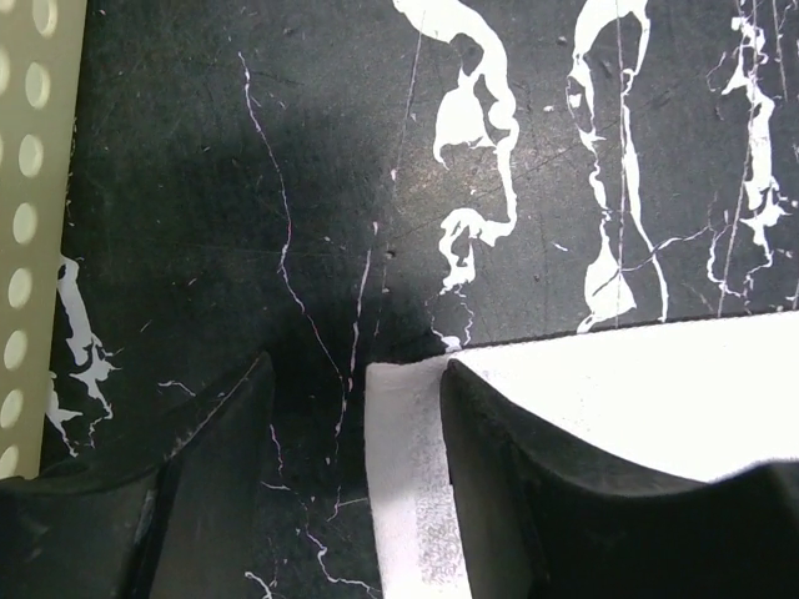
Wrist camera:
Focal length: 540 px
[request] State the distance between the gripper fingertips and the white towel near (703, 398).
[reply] 102 millimeters.
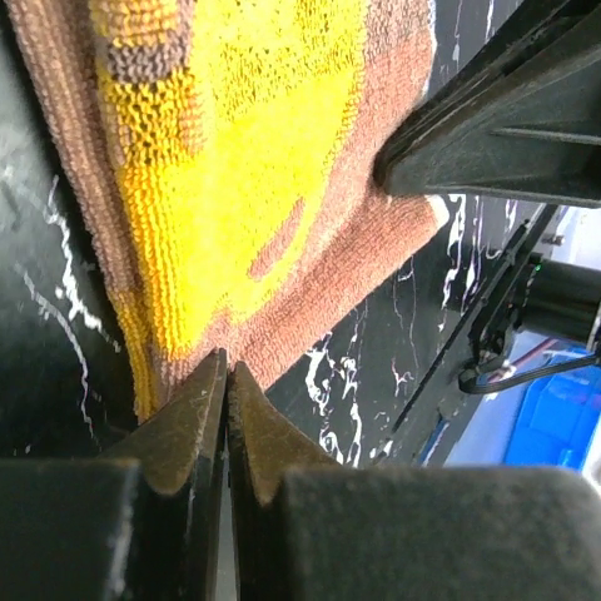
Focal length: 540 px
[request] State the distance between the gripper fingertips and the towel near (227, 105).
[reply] 70 millimeters.
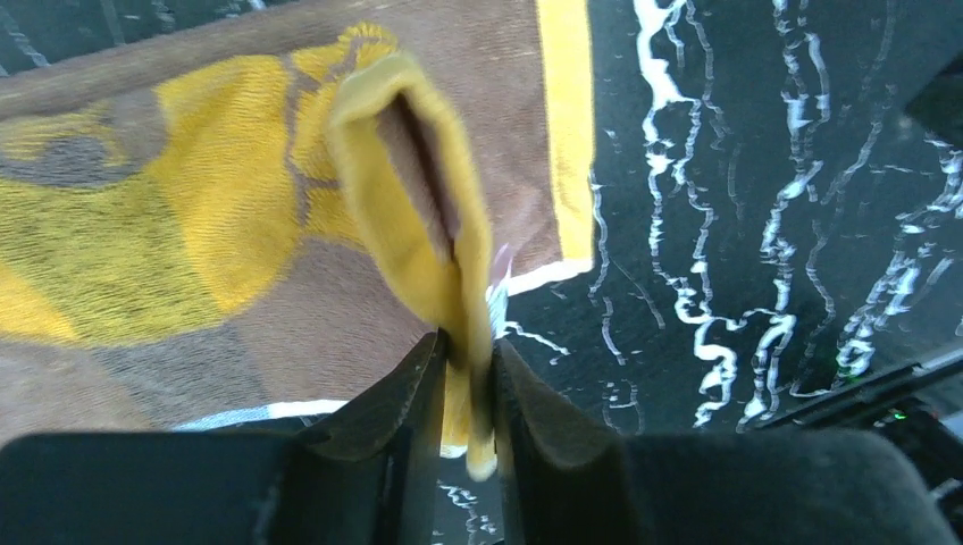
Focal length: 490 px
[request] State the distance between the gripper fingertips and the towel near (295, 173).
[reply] 77 millimeters.
